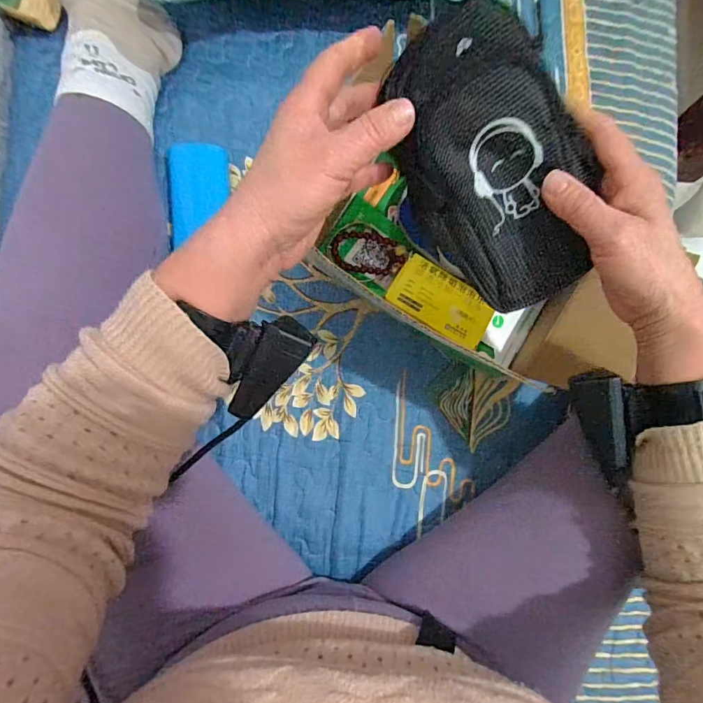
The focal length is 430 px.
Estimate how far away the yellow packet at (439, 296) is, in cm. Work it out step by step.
Opposite edges: (396, 275), (485, 331)
True span ≈ 10.8 cm
Span in the image = √((485 − 396)² + (331 − 275)²) = 105 px
Distance = focal length × true span / span in the image = 430 × 10.8 / 105 = 44.2 cm
